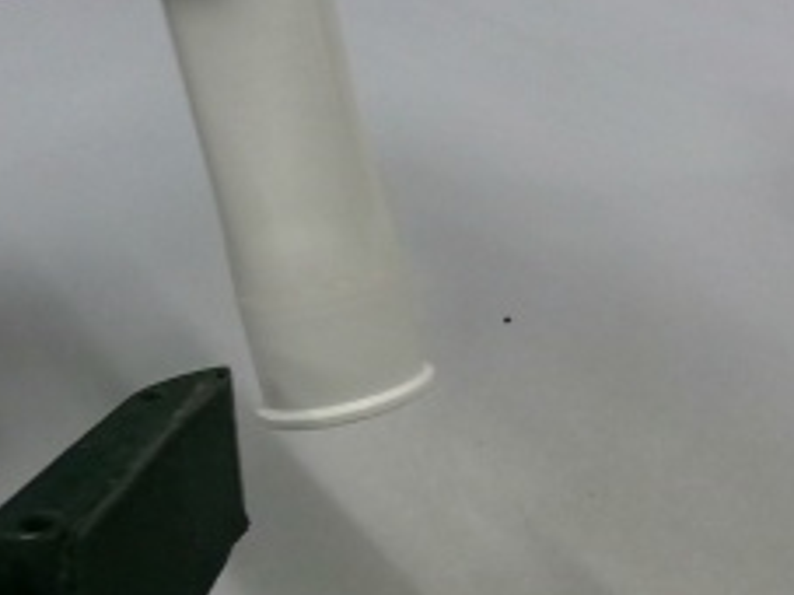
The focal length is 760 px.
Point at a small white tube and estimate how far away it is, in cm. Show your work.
Pixel: (253, 19)
Edge pixels: (219, 198), (368, 159)
Apparent size = sqrt((368 - 219)^2 + (198 - 159)^2) = 154 px
Physical size: about 2.0 cm
Depth = focal length * physical size / apparent size = 760 * 2.0 / 154 = 9.9 cm
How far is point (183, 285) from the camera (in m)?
0.215
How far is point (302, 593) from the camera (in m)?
0.149
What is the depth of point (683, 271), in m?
0.214
